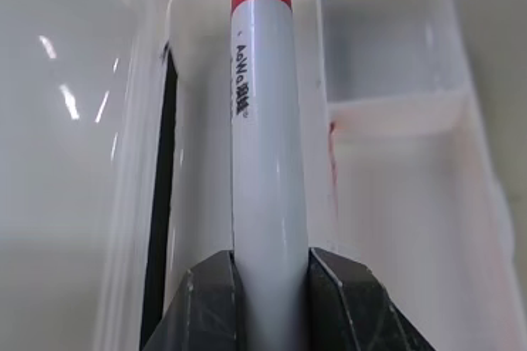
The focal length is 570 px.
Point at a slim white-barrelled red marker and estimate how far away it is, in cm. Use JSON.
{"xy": [267, 155], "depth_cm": 9.9}
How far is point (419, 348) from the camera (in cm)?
6.8
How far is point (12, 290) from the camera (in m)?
0.133
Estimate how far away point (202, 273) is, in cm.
8.6
